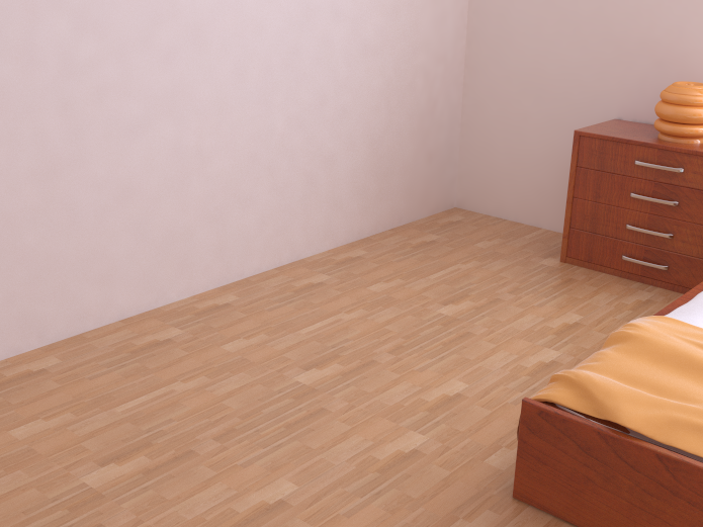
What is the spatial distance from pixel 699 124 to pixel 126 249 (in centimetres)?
239

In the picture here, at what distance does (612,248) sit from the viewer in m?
4.00

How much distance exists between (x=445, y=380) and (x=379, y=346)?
34 cm

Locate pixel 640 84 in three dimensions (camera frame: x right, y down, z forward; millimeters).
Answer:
(1344, -831, 4150)

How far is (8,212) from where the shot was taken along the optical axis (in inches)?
118

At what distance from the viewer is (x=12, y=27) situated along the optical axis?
286 centimetres

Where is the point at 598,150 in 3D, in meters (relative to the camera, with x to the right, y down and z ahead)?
(1.09, -0.50, 3.93)

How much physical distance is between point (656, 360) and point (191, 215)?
75.8 inches

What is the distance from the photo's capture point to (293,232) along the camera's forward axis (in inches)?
160

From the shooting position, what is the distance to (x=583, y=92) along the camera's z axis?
4351 mm

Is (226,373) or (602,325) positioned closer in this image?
(226,373)

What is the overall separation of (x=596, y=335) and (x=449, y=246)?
3.74ft

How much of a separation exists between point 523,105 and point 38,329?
2.64 meters

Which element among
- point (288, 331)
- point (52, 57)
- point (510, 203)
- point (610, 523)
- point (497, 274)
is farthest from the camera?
point (510, 203)

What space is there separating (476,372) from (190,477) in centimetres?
109

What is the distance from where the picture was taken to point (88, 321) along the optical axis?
10.9 ft

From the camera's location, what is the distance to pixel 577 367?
7.98ft

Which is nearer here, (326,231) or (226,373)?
(226,373)

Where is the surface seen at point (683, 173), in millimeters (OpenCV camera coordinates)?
(1380, -374, 3700)

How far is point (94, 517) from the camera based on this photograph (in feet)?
7.44

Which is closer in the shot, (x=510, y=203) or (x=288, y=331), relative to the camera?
(x=288, y=331)

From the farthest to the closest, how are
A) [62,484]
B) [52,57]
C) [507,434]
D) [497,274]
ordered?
1. [497,274]
2. [52,57]
3. [507,434]
4. [62,484]

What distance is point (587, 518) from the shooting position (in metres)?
2.22
